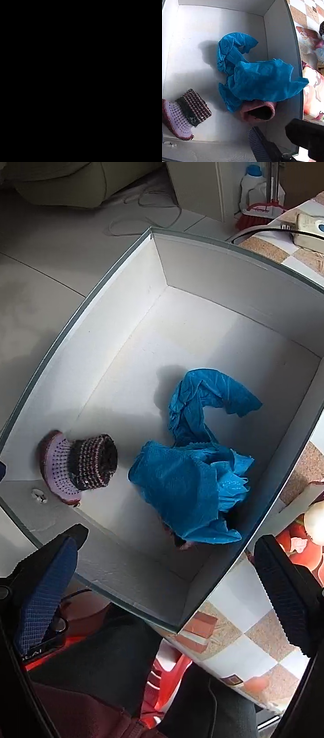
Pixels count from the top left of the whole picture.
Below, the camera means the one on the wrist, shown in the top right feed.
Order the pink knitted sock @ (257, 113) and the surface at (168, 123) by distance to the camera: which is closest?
The surface at (168, 123).
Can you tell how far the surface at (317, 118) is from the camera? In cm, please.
Around 23cm.
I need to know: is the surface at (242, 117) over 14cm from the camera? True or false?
True.
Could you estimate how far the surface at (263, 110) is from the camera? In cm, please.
Around 20cm.
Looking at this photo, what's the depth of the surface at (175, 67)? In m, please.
Around 0.22m.
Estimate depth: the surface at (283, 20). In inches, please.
Around 9in.
